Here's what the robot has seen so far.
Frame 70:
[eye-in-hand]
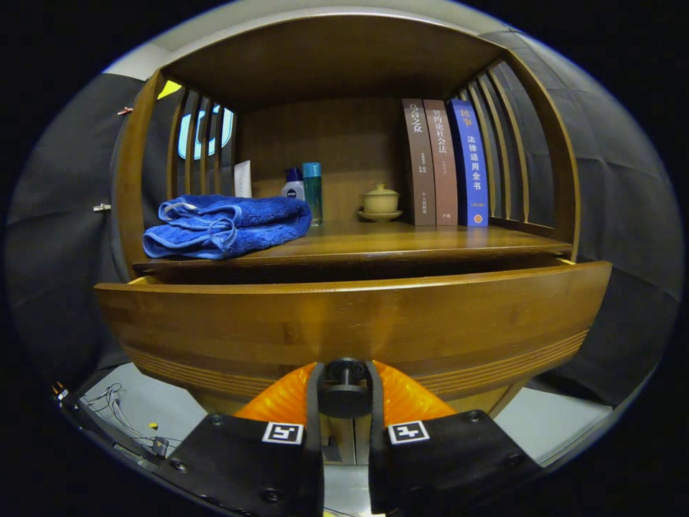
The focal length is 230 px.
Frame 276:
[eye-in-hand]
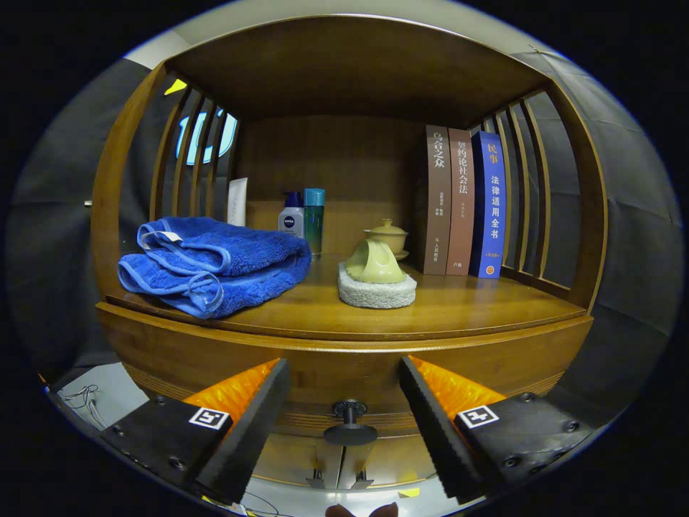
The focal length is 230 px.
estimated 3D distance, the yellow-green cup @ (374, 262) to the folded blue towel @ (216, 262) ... 14.0 centimetres
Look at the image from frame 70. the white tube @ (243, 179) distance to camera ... 43.4 centimetres
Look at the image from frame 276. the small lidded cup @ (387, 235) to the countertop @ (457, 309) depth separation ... 19.3 centimetres
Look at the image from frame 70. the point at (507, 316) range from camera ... 13.1 centimetres
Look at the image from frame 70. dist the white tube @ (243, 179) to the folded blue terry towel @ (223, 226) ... 28.0 centimetres
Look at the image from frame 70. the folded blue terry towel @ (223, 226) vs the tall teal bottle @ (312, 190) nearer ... the folded blue terry towel
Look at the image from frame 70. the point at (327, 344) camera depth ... 13.9 centimetres
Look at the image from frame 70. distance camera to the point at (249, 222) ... 22.9 centimetres
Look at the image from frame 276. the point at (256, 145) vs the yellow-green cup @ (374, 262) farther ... the point at (256, 145)
